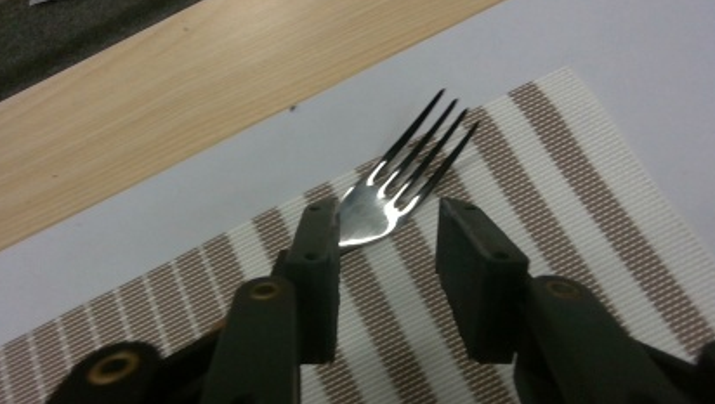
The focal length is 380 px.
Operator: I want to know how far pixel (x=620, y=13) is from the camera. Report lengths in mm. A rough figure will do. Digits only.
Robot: 159
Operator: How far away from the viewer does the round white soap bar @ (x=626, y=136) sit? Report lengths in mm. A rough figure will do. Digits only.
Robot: no round white soap bar in this image
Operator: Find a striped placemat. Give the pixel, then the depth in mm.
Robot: (x=545, y=203), 139 mm
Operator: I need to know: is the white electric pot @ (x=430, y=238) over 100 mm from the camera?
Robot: no white electric pot visible
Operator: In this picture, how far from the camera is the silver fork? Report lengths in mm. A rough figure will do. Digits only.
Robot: 146
